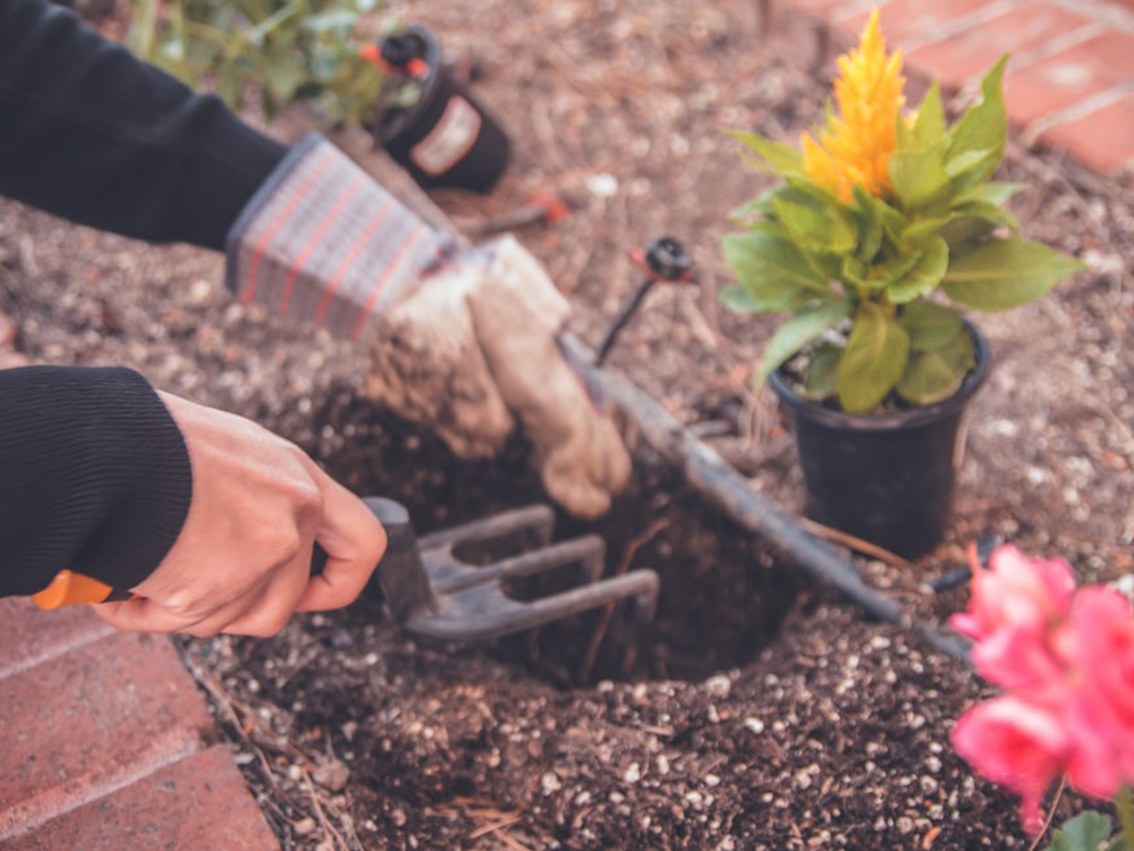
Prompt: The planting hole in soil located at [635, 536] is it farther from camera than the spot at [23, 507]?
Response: Yes.

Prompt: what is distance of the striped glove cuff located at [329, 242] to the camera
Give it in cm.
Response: Approx. 82 cm.

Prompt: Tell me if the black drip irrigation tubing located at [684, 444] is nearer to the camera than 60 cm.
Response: No.

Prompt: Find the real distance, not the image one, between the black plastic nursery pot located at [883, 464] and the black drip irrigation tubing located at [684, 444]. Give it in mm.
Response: Approx. 130 mm.

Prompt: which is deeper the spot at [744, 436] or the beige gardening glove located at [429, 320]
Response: The spot at [744, 436].

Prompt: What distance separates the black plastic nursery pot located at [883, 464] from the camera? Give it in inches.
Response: Approx. 31 in.

